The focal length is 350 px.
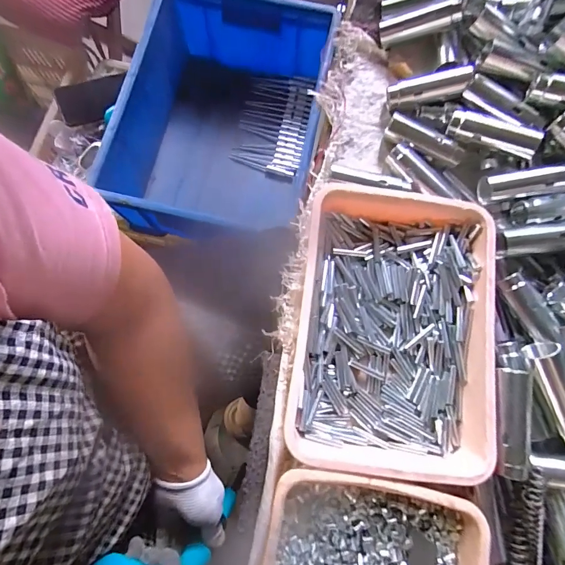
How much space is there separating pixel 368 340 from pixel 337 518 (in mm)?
123

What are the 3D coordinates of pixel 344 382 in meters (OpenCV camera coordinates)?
(0.047, 0.076, 0.271)

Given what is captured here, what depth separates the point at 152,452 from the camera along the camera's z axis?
0.383 metres

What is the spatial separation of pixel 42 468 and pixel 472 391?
282 mm

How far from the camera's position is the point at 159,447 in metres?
0.382

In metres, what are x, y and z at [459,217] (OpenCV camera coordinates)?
(0.140, -0.052, 0.280)

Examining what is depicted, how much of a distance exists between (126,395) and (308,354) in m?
0.203

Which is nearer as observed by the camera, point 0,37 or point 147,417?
point 147,417

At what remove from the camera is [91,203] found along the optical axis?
0.263 metres

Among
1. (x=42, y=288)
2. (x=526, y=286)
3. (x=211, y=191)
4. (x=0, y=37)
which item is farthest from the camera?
(x=0, y=37)

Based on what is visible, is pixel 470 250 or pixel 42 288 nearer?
pixel 42 288

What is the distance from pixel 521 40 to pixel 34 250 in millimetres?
394

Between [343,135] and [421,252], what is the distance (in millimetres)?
127

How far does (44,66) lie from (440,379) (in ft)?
3.234

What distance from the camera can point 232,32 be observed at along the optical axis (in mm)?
641

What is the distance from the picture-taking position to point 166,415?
371mm

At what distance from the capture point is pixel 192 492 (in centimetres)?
40.0

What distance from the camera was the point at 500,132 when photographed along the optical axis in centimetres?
29.1

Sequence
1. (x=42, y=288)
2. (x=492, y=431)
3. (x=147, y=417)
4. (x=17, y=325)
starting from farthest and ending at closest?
(x=147, y=417) > (x=492, y=431) > (x=42, y=288) > (x=17, y=325)

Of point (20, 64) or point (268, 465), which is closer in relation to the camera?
point (268, 465)

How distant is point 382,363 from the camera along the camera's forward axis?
10.92 inches

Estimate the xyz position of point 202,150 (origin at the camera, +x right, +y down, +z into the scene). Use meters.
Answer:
(-0.150, -0.248, 0.665)

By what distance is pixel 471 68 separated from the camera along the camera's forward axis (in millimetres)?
304
